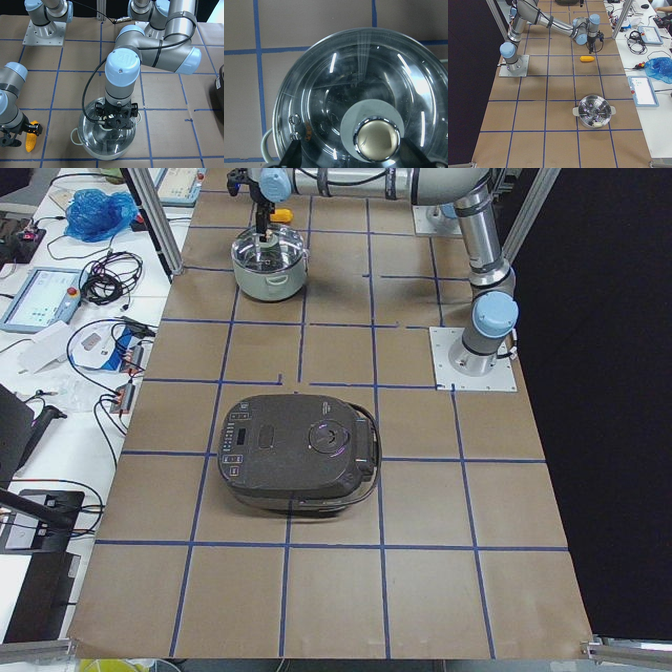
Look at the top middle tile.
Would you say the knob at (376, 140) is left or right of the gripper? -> right
